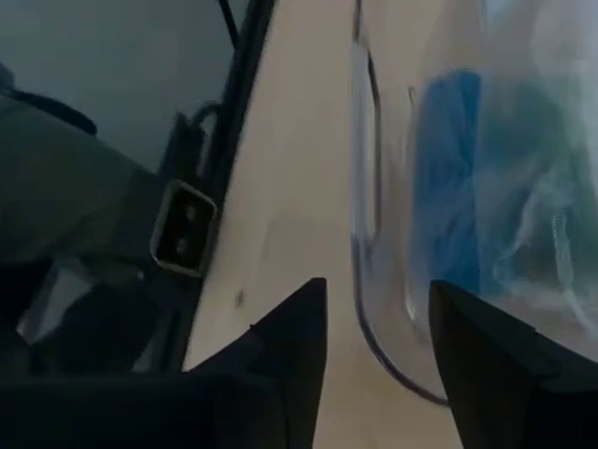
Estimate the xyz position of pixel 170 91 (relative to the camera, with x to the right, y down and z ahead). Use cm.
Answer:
(-8.7, -9.0, 28.4)

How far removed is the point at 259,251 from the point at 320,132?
3.19 inches

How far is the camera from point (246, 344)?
0.228ft

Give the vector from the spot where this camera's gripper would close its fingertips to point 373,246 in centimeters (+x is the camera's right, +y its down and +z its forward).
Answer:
(1.9, -0.7, 11.3)

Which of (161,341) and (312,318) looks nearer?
(312,318)

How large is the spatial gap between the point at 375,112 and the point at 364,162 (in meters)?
0.033

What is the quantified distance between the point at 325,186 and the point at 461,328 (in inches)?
6.53

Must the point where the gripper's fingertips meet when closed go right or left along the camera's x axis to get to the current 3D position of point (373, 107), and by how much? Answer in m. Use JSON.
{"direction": "right", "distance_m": 0.024}

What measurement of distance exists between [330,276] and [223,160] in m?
0.101

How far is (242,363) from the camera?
0.207 feet

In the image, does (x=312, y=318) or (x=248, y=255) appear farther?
(x=248, y=255)

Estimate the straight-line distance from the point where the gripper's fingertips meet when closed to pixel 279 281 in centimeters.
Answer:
12.8

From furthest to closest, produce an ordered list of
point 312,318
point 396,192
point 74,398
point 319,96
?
point 319,96
point 396,192
point 312,318
point 74,398

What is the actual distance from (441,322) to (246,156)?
0.631 feet

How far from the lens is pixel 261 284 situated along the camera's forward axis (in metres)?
0.233

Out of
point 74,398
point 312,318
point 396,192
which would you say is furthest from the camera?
point 396,192

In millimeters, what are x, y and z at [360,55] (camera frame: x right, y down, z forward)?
(40, -108, 256)

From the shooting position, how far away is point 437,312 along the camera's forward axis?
0.302 ft

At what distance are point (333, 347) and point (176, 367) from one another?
91mm

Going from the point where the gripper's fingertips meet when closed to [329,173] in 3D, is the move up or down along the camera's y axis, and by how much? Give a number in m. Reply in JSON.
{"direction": "up", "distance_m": 0.049}

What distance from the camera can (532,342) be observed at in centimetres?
6.5

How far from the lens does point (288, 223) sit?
238mm

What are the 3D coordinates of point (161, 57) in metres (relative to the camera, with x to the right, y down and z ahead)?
(-0.096, -0.118, 0.295)

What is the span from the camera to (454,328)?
0.083 m

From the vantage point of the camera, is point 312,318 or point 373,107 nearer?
point 312,318

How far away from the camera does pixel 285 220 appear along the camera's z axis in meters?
0.240

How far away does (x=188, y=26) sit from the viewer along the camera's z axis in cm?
29.8
